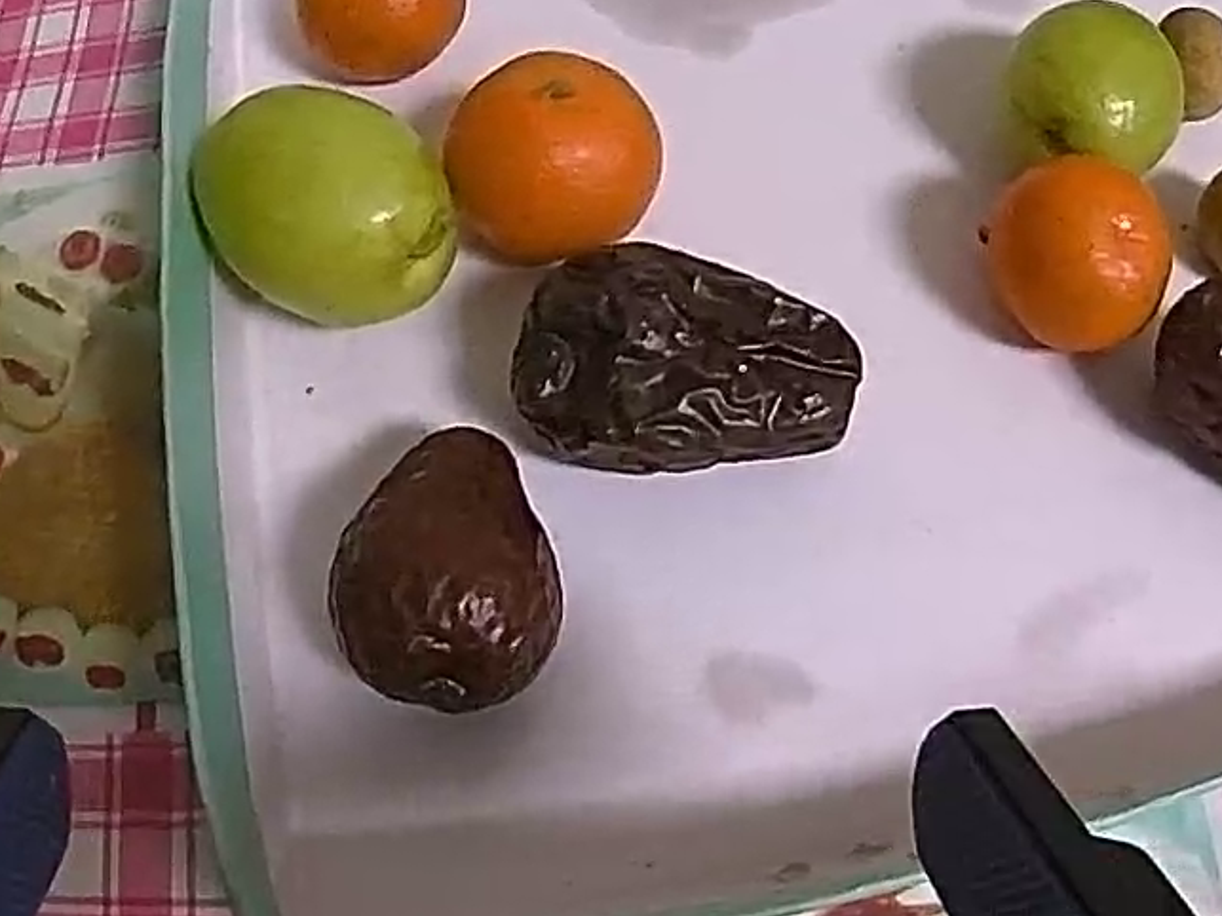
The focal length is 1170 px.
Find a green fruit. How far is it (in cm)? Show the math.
Pixel: (324, 202)
Opposite edges: (293, 86), (353, 323)
Span in the image = √((353 - 293)² + (323 - 86)²) = 244 px
Real span ≈ 4.4 cm
Depth = focal length · real span / span in the image = 1170 · 4.4 / 244 = 21.1 cm
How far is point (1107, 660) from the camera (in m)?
0.18
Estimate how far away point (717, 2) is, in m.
0.26
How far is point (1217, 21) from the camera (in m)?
0.22
